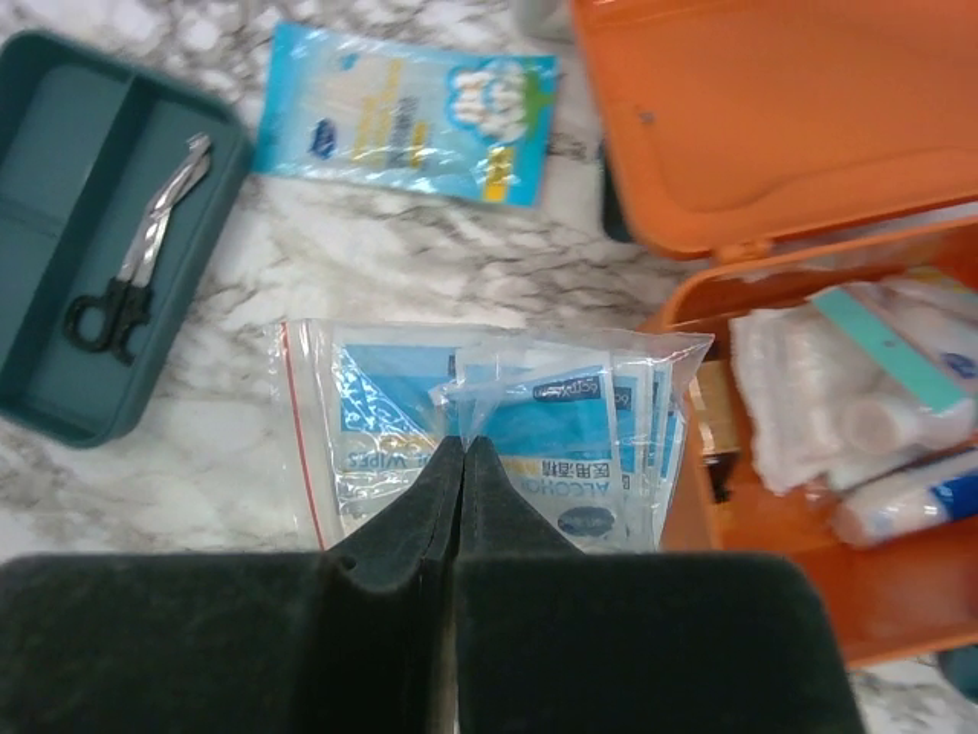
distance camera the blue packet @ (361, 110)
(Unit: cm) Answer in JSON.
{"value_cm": 36.0}

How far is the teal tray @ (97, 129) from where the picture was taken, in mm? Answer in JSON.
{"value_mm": 368}

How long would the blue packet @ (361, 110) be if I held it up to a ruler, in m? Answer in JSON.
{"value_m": 0.174}

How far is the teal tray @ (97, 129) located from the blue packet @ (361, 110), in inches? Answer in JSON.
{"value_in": 6.6}

